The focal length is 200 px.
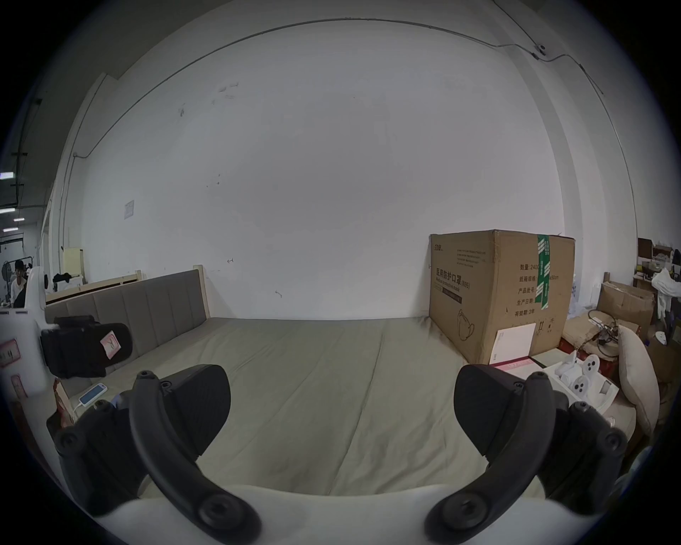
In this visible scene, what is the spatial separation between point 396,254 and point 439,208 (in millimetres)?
393

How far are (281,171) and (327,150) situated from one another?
30.8 cm

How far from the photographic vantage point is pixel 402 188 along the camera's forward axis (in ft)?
3.516

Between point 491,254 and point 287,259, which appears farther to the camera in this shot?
point 287,259

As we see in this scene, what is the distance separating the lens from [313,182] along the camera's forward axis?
1.103 meters

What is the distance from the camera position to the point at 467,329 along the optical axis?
2.240 ft

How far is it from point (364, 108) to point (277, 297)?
1.344 meters

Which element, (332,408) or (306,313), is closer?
(332,408)

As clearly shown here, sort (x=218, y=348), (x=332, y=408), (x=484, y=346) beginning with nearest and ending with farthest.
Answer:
(x=332, y=408) < (x=484, y=346) < (x=218, y=348)

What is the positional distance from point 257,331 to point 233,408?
60.5 centimetres

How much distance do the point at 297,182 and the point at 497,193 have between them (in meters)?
1.306

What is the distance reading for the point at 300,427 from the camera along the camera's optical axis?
40.7cm

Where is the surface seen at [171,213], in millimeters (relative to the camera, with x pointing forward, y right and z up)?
(1191, -1345, 477)

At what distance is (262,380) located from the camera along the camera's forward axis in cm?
60.2

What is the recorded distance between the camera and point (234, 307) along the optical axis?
1246mm

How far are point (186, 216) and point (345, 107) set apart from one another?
4.490 feet

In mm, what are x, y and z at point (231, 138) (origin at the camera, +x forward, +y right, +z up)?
(1090, -779, 957)

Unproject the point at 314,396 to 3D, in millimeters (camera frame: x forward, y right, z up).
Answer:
(531, -79, -374)

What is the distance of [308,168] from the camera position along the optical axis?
1.093 m

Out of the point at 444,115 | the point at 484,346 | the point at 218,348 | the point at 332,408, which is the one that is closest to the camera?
the point at 332,408

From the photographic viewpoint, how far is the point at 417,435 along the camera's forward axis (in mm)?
357

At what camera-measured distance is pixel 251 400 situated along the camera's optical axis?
49.3 centimetres
